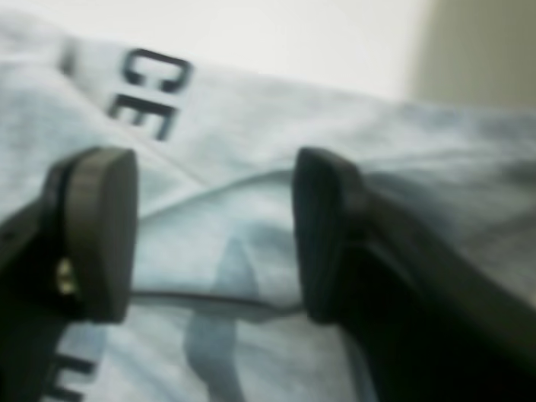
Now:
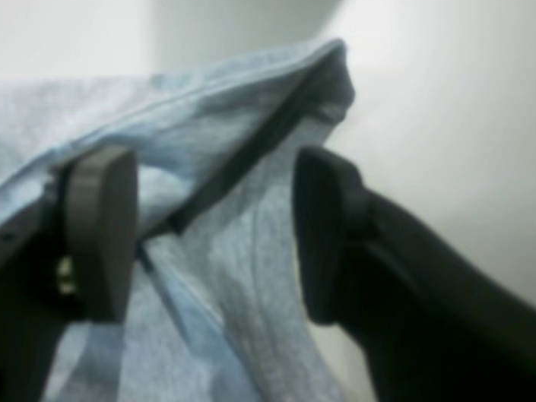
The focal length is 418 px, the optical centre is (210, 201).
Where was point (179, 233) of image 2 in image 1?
hidden
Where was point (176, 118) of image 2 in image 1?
[473, 177]
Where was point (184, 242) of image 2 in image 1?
hidden
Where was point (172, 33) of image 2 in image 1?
[434, 59]
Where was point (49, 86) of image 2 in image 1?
[280, 86]
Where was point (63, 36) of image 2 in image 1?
[305, 34]
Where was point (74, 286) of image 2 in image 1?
on the gripper
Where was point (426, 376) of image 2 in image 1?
on the gripper
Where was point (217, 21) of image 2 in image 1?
[493, 58]
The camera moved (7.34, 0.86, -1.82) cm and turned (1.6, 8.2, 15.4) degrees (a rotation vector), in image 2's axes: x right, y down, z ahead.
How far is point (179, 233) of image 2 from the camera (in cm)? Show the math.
Match in image 1: hidden, so can't triangulate
Estimated depth ~ 20.4 cm
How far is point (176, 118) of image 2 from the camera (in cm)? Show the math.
Match in image 1: (473, 177)
Lens distortion: small
Without the rotation = (473, 177) rotated by (-1.6, -8.2, -15.4) degrees = (383, 134)
Shift in x = 383 - 176 = 207 px
Pixels from centre = 383 - 210 = 173 px
Depth = (focal length * move right - pixels from centre * move ahead) / shift = (418 * 7.34 - 173 * (-1.82)) / 207 = (3068.12 - (-314.86)) / 207 = 3382.98 / 207 = 16.3 cm
